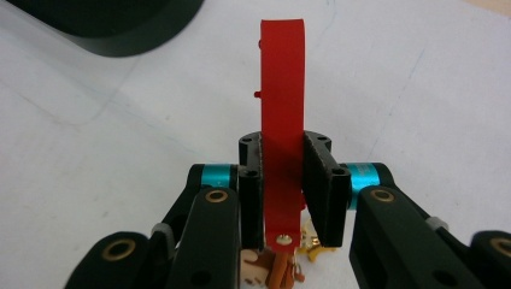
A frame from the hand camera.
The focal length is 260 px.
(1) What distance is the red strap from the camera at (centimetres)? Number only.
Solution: 9.6
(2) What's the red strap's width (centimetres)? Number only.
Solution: 1.7
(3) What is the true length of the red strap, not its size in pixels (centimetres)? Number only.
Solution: 10.0
